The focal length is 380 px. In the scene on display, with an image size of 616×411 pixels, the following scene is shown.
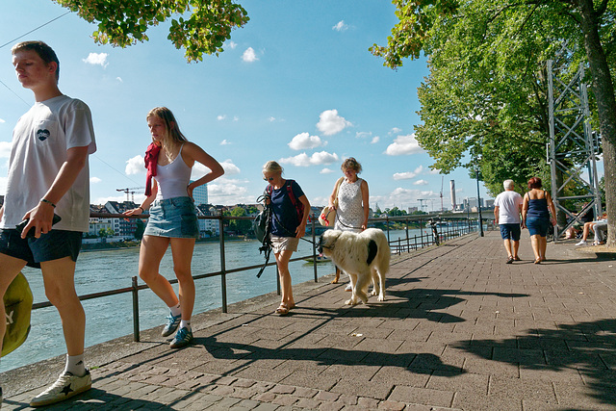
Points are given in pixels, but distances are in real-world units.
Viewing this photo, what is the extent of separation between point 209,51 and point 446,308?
5.01m

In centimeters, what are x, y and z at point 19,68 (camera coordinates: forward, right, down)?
(232, -174, -83)

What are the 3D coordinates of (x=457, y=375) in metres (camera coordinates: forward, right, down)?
(2.45, 0.95, 1.08)

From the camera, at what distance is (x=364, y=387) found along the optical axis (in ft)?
7.68

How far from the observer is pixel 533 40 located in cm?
1116

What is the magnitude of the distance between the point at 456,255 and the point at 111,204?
198 feet

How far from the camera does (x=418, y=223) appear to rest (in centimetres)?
1505

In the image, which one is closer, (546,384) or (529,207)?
(546,384)

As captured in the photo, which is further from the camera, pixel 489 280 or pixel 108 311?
pixel 108 311

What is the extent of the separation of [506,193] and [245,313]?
21.9 feet

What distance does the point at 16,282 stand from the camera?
236 centimetres

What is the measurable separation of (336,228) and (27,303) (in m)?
3.98

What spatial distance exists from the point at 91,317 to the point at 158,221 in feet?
29.1

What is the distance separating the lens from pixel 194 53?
5984 millimetres

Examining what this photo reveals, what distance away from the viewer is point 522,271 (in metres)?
7.07

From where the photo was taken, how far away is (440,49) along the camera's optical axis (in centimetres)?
1722

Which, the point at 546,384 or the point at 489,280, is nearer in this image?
the point at 546,384

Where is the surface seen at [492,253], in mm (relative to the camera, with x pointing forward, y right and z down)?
(11609, 5567, 1453)

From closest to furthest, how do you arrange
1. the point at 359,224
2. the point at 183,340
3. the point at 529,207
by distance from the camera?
the point at 183,340, the point at 359,224, the point at 529,207

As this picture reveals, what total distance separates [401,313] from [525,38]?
10.5m

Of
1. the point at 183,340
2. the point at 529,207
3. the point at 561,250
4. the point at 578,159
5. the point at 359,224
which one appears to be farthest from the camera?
the point at 578,159

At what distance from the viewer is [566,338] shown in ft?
10.2

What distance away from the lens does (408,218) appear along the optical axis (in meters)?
12.6
